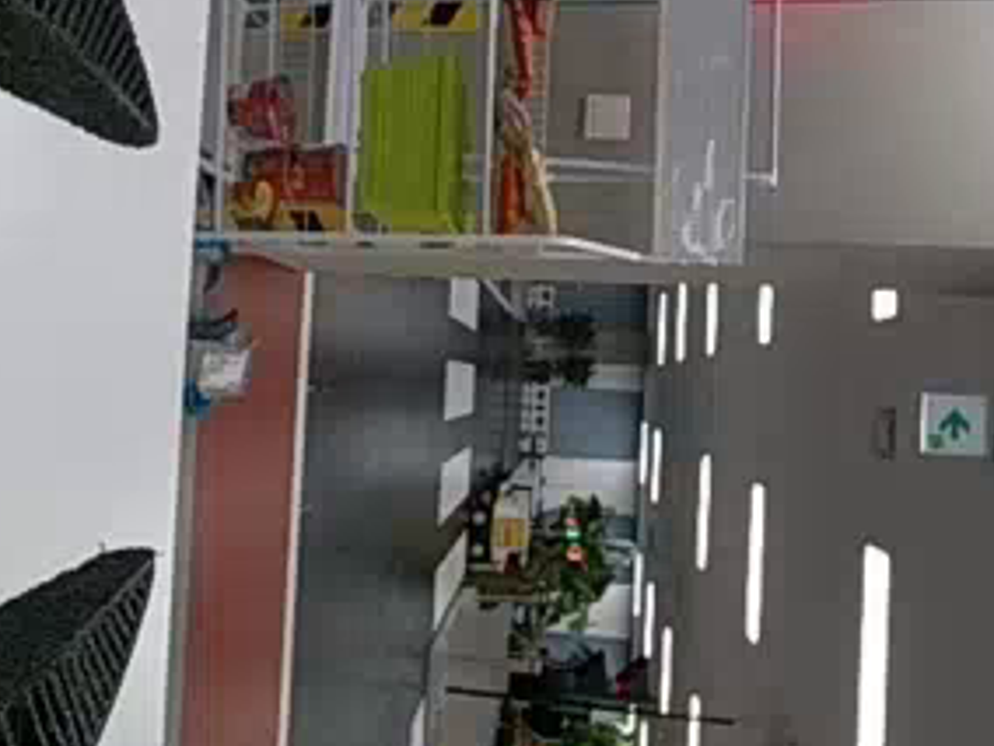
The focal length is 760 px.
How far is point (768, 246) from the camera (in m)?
2.119
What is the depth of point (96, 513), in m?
0.478
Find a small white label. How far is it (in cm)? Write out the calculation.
Pixel: (953, 411)
Endpoints: (922, 425), (988, 425)
Apparent span = 988 - 922 = 66 px
Physical span: about 23.9 cm
Depth = focal length * physical span / apparent span = 760 * 23.9 / 66 = 275.2 cm
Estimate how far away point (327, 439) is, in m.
3.802
